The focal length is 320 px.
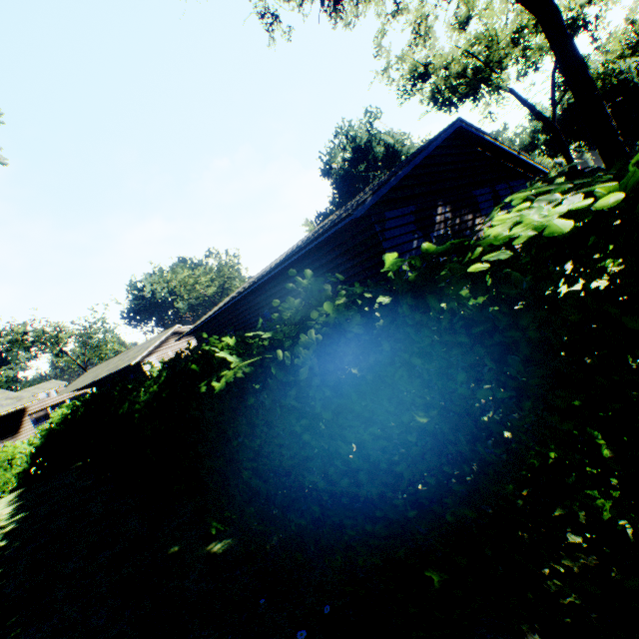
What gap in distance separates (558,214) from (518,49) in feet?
118

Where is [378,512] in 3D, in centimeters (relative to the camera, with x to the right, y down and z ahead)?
(43, 138, 229)

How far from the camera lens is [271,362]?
306 centimetres

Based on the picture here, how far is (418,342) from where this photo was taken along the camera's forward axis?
182cm

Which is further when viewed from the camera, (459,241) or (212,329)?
(212,329)

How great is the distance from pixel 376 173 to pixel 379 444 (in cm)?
6389

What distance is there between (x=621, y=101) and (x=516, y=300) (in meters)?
73.5

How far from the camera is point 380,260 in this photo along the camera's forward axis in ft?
27.2

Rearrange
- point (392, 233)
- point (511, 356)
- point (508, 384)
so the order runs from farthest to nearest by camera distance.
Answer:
point (392, 233) > point (508, 384) > point (511, 356)

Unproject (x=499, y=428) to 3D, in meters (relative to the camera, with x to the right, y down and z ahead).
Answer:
(1.07, 0.65, 1.89)

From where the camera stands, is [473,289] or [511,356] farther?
[473,289]

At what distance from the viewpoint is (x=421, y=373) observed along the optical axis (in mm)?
1874

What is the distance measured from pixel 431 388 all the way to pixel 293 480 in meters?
1.98

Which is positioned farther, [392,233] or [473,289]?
[392,233]

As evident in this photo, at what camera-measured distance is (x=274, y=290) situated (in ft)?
42.6

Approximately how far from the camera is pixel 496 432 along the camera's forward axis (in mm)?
1887

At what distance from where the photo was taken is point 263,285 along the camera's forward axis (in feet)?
42.6

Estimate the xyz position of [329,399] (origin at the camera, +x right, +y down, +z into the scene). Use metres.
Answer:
(0.08, 0.60, 2.40)

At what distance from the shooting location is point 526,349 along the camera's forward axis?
1188 millimetres

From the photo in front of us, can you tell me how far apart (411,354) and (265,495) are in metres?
3.18

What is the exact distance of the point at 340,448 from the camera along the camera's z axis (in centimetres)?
247

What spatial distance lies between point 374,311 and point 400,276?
0.45m

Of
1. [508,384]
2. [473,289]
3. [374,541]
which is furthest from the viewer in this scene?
[374,541]
